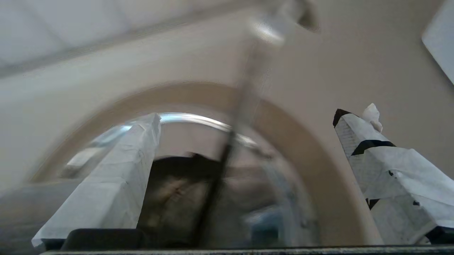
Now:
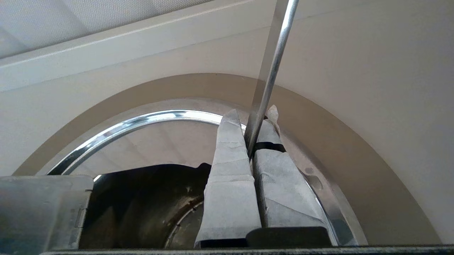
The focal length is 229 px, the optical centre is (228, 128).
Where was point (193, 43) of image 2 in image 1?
[172, 58]
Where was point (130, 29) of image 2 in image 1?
[117, 50]
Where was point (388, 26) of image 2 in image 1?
[318, 38]
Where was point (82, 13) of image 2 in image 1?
[72, 38]
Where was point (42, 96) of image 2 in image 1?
[42, 112]
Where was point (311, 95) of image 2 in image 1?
[267, 95]
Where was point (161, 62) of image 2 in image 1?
[146, 76]
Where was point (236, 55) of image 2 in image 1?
[209, 66]
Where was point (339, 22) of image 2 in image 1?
[285, 36]
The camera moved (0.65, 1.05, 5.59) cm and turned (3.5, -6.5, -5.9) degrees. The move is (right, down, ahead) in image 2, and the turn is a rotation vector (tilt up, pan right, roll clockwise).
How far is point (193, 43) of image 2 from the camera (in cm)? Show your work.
Same point in image 1: (172, 58)
Lens distortion: small
Corrected for the turn = (172, 58) rotated by (-3.5, 6.5, 5.9) degrees = (206, 70)
Parallax in y = 70 - 43 = 27 px
Pixels from centre = 70 - 128 = -58 px
Depth = (focal length * move down - pixels from centre * move ahead) / parallax = (229 * 1.05 - (-58) * 5.59) / 27 = (240.45 - (-324.22)) / 27 = 564.67 / 27 = 20.9 cm
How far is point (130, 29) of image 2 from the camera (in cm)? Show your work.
Same point in image 1: (117, 50)
Lens distortion: small
Corrected for the turn = (117, 50) rotated by (-3.5, 6.5, 5.9) degrees = (156, 59)
Parallax in y = 59 - 29 = 30 px
Pixels from centre = 59 - 128 = -69 px
Depth = (focal length * move down - pixels from centre * move ahead) / parallax = (229 * 1.05 - (-69) * 5.59) / 30 = (240.45 - (-385.71)) / 30 = 626.16 / 30 = 20.9 cm
